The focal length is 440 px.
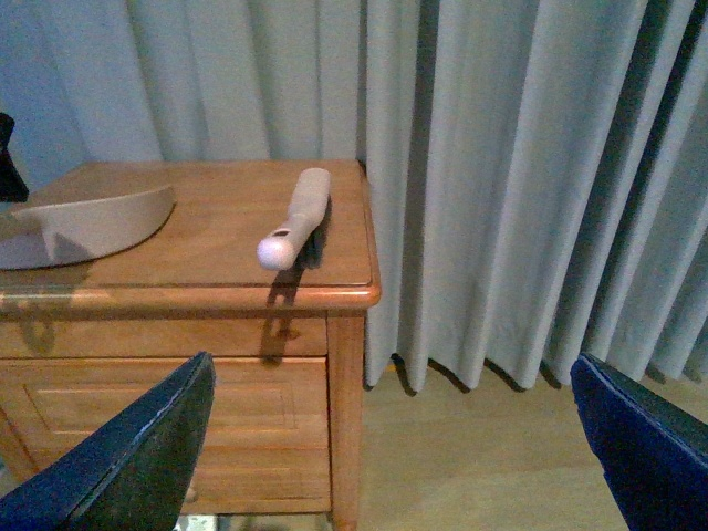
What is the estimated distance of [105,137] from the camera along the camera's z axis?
728 millimetres

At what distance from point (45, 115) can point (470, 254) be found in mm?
755

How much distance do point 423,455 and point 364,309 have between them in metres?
0.53

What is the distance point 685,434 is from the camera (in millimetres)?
72

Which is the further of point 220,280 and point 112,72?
point 112,72

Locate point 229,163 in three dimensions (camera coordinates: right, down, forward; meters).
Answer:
(-0.212, -0.183, 0.747)

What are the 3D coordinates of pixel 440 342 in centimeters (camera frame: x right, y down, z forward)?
(18.5, 15.3, 94.2)

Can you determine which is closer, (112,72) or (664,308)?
(112,72)

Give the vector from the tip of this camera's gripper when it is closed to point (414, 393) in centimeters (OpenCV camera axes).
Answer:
(12.5, 24.9, 87.5)

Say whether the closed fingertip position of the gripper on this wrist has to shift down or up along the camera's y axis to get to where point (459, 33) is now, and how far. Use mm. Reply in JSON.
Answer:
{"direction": "up", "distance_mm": 343}

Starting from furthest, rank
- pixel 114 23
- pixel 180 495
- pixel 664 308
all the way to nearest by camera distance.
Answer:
pixel 664 308 → pixel 114 23 → pixel 180 495

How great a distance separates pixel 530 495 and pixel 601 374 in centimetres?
82.8

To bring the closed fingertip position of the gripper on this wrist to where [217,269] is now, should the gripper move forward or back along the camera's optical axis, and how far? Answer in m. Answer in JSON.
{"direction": "forward", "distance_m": 0.353}

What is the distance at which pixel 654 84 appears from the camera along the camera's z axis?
628 mm

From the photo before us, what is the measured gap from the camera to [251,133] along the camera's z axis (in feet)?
2.38

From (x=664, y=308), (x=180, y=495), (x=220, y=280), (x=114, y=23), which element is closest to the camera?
(x=180, y=495)

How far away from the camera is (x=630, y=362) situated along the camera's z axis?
37.08 inches

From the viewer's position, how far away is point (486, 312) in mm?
835

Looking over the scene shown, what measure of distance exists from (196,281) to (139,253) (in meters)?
0.10

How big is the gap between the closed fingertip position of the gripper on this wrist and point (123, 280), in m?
0.41

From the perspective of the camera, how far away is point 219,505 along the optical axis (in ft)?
2.10

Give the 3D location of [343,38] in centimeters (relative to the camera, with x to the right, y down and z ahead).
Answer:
(-1.6, -34.3, 64.5)

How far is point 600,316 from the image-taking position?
2.833 feet

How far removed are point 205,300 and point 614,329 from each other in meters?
0.81

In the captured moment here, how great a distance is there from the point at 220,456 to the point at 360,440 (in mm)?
184

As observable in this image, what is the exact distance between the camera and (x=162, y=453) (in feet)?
0.26

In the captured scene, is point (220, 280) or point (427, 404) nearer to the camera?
point (220, 280)
